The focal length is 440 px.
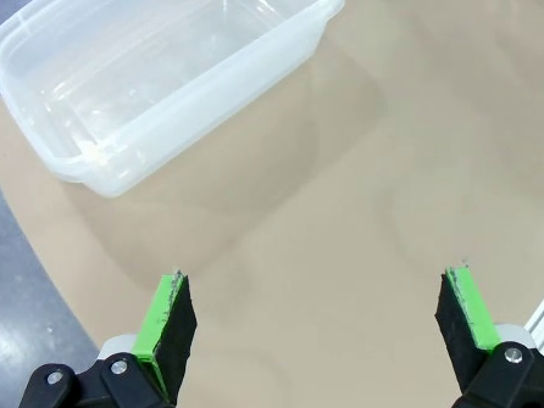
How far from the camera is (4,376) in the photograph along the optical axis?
3.821ft

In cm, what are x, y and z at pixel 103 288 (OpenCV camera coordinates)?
(-16.2, 7.9, 39.6)

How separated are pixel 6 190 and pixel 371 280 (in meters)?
0.396

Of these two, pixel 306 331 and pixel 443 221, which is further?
pixel 443 221

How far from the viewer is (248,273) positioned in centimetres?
40.7

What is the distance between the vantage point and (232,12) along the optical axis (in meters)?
0.506

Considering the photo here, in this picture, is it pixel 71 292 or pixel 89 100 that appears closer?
pixel 71 292

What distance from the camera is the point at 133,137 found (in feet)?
1.087

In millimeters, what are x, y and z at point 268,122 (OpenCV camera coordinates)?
(-4, -86, 462)

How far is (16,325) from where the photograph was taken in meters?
1.226

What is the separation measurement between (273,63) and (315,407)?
0.323 m

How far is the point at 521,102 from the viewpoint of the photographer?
1.605 ft

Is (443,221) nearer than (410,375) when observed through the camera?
No

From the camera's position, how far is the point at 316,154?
1.482 feet

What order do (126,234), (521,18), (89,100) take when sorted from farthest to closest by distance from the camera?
(521,18) > (89,100) > (126,234)

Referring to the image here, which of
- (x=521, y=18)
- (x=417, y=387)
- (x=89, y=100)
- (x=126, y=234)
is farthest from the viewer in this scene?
(x=521, y=18)

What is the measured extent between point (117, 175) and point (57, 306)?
3.552ft

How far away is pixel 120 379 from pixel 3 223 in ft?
5.054

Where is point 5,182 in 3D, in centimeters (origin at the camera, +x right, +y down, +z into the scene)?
(-29.6, -2.4, 42.9)

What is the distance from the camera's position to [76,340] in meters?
1.223

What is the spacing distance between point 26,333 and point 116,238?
1.094m

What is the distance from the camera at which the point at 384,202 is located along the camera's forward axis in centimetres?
43.6

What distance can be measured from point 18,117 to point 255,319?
0.888 feet
